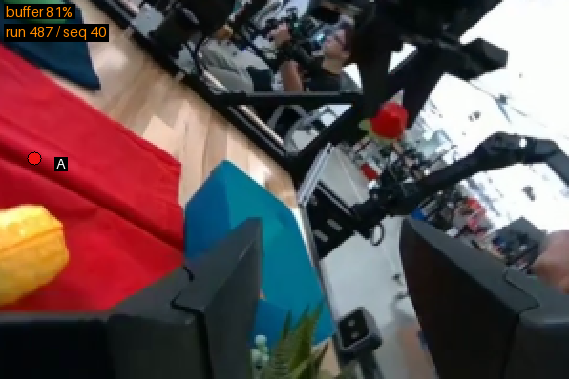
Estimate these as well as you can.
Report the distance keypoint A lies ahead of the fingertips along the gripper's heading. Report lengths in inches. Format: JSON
{"result_in": 7.0}
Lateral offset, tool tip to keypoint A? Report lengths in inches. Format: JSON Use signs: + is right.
{"right_in": -8.6}
